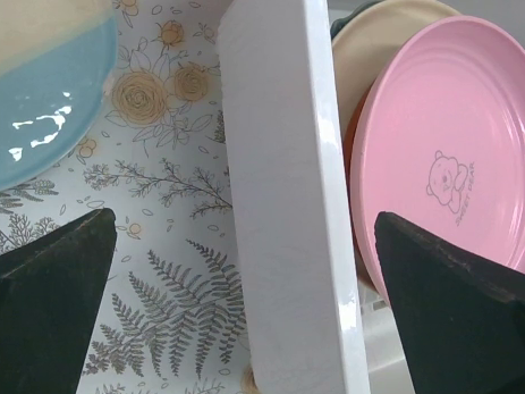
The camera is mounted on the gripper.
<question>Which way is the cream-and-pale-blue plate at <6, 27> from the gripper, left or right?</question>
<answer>left</answer>
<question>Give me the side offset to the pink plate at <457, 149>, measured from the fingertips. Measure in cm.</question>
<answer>right 13 centimetres</answer>
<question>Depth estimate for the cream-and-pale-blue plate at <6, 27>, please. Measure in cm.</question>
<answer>approximately 28 centimetres</answer>
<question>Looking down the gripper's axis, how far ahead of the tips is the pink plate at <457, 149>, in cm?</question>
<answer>approximately 11 centimetres</answer>
